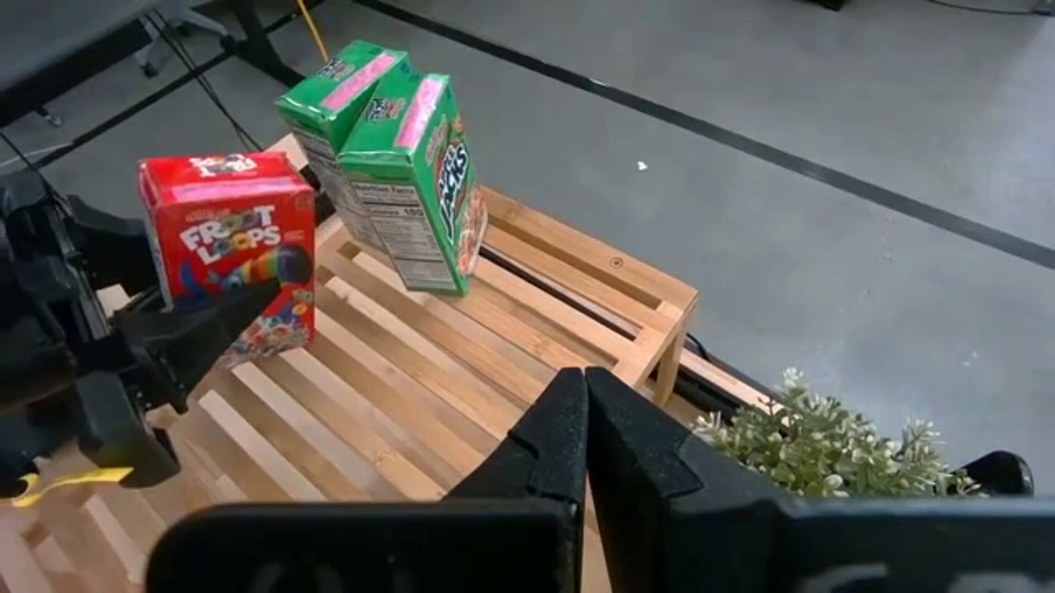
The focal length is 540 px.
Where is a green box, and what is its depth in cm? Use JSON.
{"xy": [404, 158], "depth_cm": 26.4}
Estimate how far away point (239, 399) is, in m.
0.337
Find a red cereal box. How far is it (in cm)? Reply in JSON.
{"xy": [228, 203], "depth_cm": 24.0}
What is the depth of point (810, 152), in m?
1.852
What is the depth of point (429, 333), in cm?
35.0
